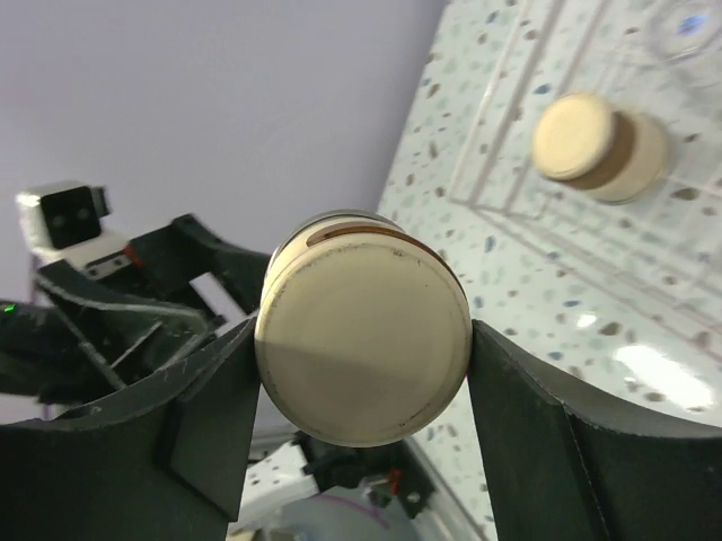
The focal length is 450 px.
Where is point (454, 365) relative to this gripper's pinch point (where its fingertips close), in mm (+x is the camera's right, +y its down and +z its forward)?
(26, 8, -20)

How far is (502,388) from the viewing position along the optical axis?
102 mm

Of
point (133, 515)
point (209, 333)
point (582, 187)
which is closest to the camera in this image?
point (133, 515)

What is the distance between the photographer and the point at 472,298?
56.7 centimetres

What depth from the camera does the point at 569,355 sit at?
17.80 inches

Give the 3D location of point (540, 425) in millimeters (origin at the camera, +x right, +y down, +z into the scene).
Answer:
(31, 26, 79)

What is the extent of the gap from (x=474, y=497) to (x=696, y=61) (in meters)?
0.494

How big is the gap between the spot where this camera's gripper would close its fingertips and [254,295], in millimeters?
216

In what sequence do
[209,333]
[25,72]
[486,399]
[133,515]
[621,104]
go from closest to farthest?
[133,515] < [486,399] < [209,333] < [621,104] < [25,72]

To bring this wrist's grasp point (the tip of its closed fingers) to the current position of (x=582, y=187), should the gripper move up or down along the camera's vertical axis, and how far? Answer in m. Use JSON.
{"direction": "up", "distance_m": 0.088}

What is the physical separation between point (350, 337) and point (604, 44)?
46.8 centimetres

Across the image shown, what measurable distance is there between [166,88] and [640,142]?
1.775 ft

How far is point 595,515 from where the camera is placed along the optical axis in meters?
0.064

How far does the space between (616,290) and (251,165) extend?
512mm

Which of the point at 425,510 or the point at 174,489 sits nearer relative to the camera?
the point at 174,489

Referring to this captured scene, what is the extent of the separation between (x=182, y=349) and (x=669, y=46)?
1.197 ft

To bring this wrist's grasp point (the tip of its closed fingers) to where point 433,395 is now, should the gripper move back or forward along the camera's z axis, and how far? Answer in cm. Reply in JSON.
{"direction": "back", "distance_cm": 1.8}

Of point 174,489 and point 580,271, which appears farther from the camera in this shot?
point 580,271

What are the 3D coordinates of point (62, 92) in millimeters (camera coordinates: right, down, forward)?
(-365, -219, 520)

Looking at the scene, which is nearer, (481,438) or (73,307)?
(481,438)

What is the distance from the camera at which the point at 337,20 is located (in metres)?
0.620

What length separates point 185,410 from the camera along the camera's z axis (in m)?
0.085

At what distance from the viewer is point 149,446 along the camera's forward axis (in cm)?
7.2

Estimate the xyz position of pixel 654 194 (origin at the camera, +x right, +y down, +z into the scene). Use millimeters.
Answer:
(255, -74, 392)

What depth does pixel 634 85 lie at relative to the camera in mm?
412

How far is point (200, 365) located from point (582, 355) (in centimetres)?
42.4

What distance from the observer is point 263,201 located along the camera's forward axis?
70.1 cm
